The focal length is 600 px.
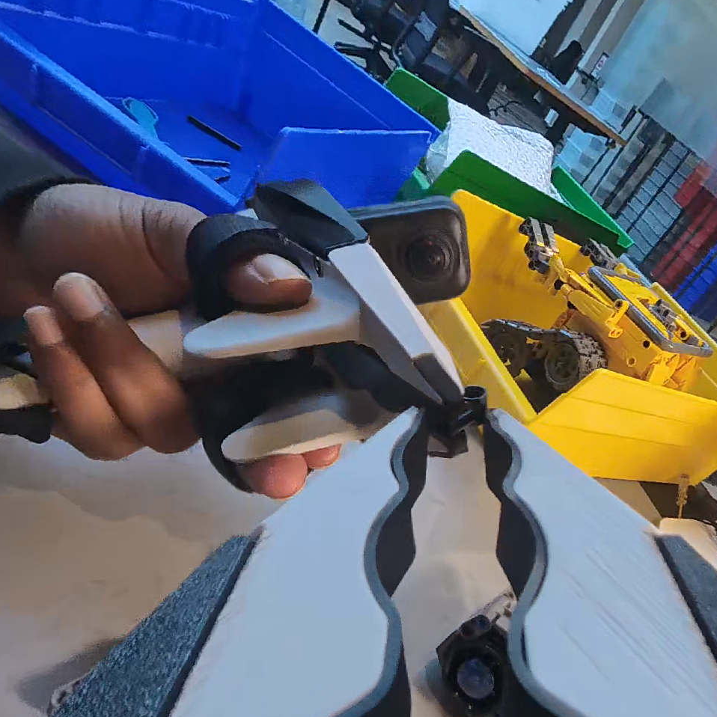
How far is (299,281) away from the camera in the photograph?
180 mm

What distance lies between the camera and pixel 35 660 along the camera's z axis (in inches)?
7.72

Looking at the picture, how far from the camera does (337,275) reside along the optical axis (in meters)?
0.180

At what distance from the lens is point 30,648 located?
0.652ft

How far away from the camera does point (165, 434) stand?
0.212 meters

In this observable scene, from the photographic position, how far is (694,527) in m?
0.452

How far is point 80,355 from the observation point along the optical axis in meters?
0.209

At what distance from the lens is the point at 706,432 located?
1.431 ft

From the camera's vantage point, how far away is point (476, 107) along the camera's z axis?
4033mm
